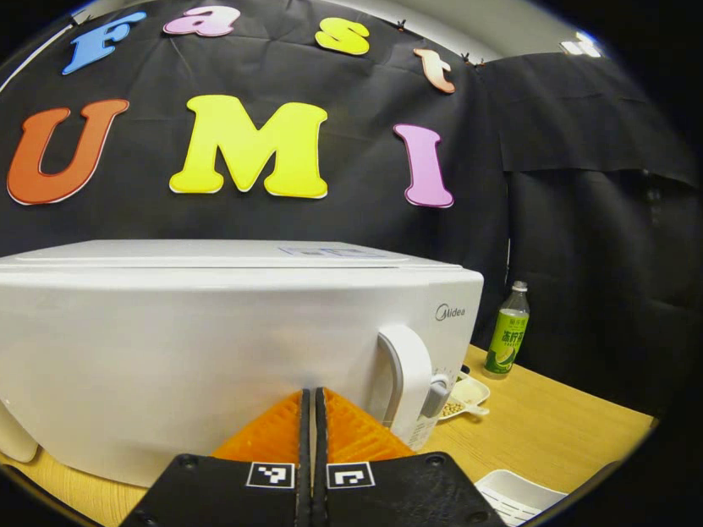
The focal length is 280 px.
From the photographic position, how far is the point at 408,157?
66.0 centimetres

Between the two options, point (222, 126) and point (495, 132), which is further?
point (495, 132)

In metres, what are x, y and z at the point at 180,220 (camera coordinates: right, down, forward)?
(-0.323, -0.099, 0.437)

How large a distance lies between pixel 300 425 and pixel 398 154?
70.0 cm

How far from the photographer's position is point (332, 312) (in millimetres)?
130

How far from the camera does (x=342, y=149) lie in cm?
58.9

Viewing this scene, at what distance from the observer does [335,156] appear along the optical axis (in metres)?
0.582

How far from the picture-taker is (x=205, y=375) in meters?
0.104

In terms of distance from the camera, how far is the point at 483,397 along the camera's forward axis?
0.335 meters

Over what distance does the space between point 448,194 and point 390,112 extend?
1.006ft

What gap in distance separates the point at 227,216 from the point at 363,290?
443 millimetres

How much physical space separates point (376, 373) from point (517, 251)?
2.930 ft

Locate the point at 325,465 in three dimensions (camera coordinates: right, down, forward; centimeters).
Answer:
(-0.6, 7.3, 6.3)

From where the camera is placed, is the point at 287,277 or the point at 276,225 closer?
the point at 287,277

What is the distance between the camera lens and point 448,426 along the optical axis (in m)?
0.285

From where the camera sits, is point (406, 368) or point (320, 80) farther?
point (320, 80)

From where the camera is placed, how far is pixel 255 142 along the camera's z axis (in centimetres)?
50.0

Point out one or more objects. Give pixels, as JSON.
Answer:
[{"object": "tabletop", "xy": [540, 425]}]
